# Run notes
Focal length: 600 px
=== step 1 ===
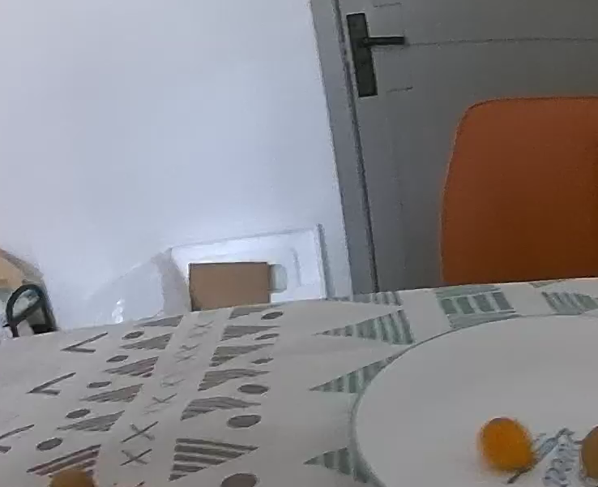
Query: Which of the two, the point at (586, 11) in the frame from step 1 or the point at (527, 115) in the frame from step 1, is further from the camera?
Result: the point at (586, 11) in the frame from step 1
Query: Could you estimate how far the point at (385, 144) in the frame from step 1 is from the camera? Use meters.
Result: It's roughly 1.65 m from the lens.
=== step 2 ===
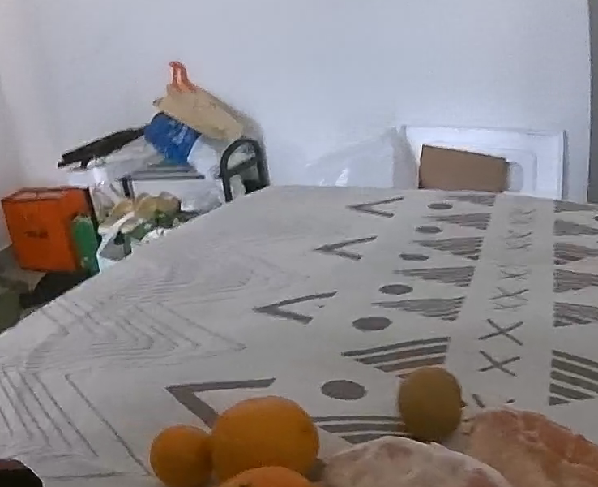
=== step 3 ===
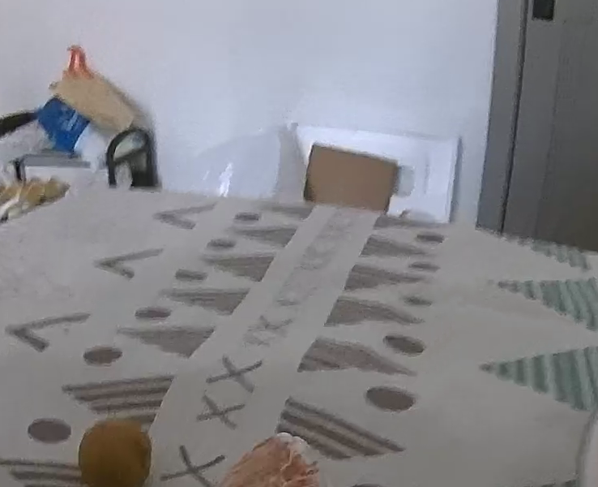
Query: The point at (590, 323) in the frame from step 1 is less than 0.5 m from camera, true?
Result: yep
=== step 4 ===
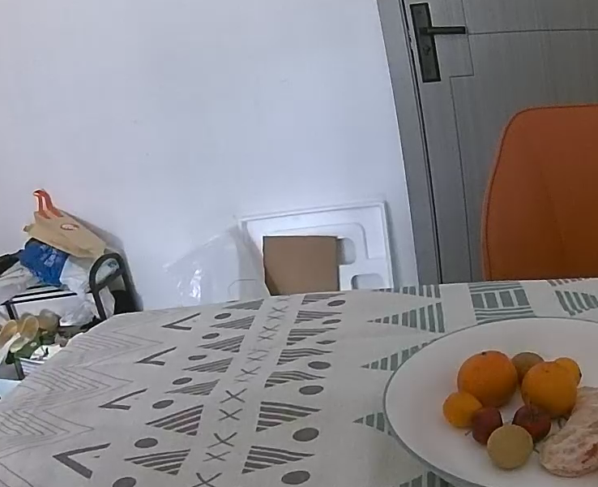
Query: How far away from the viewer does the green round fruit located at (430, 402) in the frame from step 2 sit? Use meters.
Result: Roughly 0.21 m from the viewpoint.
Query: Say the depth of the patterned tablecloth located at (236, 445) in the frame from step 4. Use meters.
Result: 0.41 m, roughly.
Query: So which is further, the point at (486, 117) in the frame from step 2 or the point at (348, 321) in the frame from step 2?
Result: The point at (486, 117) in the frame from step 2 sits farther back.
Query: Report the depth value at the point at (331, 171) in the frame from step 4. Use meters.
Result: Close to 1.85 m.
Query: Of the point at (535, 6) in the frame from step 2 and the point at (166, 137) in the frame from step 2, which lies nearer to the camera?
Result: Pretty sure it's the point at (535, 6) in the frame from step 2.
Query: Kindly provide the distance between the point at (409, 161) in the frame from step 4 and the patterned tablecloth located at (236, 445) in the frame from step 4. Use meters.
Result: Roughly 1.46 m.
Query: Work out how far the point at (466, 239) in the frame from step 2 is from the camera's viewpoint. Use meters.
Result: The point at (466, 239) in the frame from step 2 sits about 0.39 m away.
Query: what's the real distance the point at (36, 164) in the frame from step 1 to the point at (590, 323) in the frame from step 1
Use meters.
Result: approx 1.80 m
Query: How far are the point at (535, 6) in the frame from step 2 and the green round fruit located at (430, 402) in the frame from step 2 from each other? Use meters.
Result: I'd say 1.50 m.
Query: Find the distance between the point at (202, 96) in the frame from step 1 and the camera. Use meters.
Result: Roughly 1.70 m from the viewpoint.
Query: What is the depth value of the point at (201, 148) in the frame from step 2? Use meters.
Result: About 1.78 m from the camera.
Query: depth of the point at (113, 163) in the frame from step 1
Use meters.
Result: Somewhere near 1.77 m.
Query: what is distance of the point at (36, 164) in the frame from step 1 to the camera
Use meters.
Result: The camera is 1.79 m from the point at (36, 164) in the frame from step 1.
